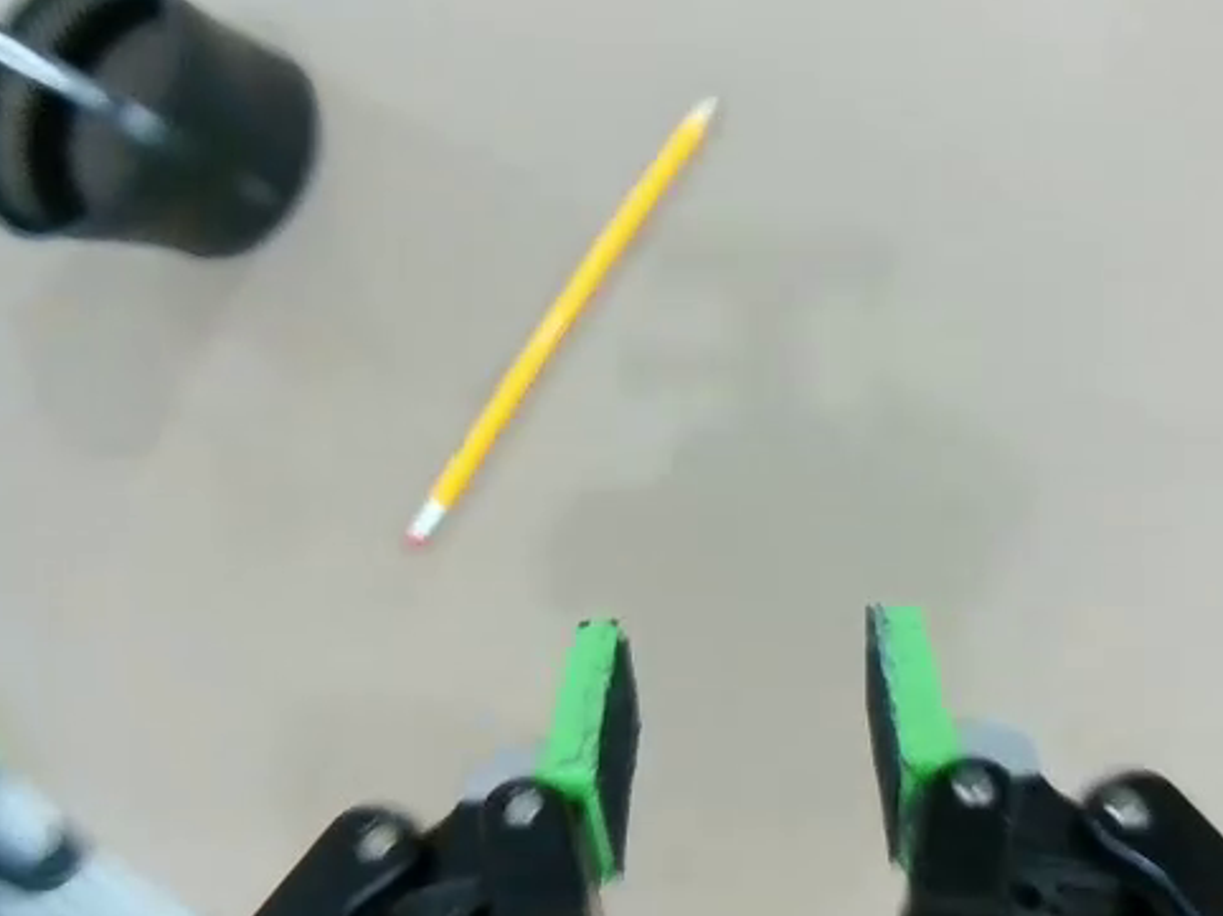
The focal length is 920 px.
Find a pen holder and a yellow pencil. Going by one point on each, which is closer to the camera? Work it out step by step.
Pen holder: at (206, 191), depth ≈ 23.2 cm
Yellow pencil: at (633, 209), depth ≈ 28.8 cm
Comparison: 23.2 < 28.8
Closer to the camera: pen holder
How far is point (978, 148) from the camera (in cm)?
29.0
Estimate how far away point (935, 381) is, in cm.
30.0
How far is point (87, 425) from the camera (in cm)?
29.1
